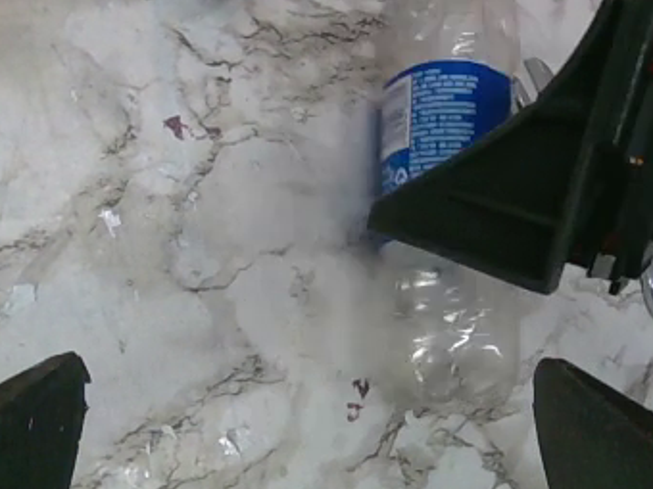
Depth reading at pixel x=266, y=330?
I'd say 30.0 cm.
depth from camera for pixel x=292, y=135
Approximately 32.3 cm.
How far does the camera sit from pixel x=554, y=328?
I'd estimate 43.5 cm.
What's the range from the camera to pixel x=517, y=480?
Estimated at 39.4 cm.
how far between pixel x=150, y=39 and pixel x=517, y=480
Around 28.4 cm.
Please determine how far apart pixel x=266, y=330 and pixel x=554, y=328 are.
Around 20.7 cm.
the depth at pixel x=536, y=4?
I'd estimate 46.8 cm.
